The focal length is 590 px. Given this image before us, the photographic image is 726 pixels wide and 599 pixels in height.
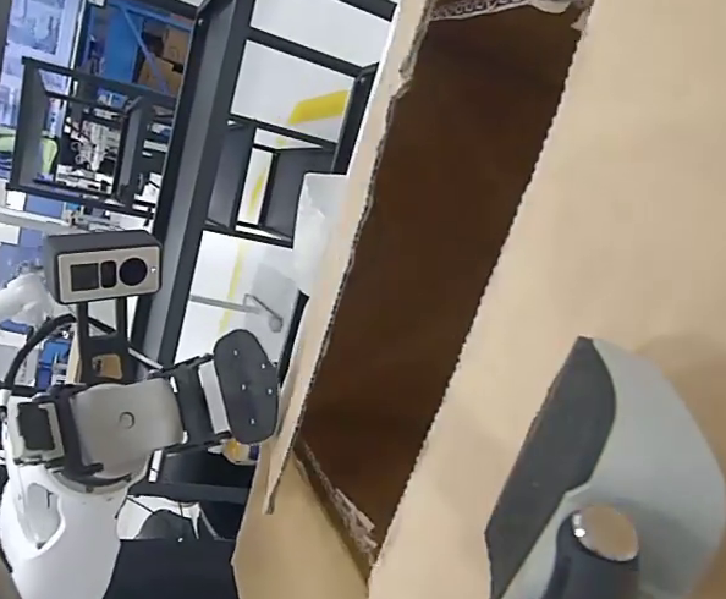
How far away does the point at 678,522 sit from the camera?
0.08 meters

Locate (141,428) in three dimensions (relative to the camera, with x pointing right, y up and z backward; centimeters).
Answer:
(-12.0, -7.2, -30.5)

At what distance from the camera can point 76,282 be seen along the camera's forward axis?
1.058 ft

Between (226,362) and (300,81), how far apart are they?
7.672 feet

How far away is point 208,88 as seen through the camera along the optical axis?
0.85 m

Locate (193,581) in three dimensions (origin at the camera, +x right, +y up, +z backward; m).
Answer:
(-0.266, -0.447, -0.889)

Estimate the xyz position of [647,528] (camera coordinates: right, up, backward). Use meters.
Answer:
(0.035, -0.029, -0.076)

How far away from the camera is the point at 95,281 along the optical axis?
32.8 centimetres

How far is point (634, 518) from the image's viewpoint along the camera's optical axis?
76 mm

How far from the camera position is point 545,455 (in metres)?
0.09

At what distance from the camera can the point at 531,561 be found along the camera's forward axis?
0.240ft

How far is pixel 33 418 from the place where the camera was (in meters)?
0.28

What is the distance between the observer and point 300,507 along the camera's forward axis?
0.30 m
